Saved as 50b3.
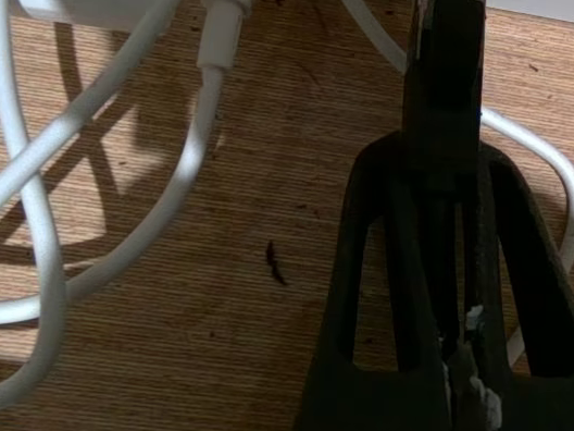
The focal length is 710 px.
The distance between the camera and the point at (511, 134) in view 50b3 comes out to 13 cm.
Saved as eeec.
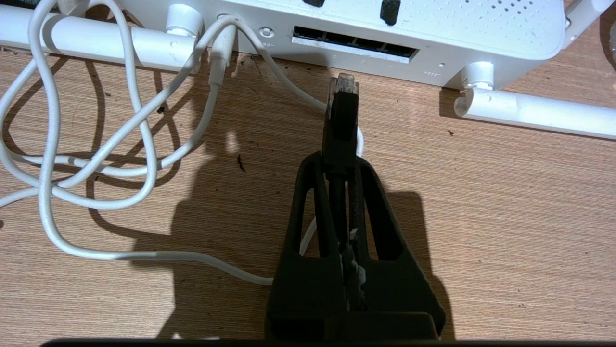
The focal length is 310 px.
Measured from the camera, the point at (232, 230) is 14 cm away.
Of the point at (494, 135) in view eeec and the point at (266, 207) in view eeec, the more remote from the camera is the point at (494, 135) in view eeec.
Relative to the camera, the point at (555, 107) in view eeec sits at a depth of 14 cm.
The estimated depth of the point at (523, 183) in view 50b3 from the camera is 10 cm.
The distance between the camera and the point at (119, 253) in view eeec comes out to 11 cm.
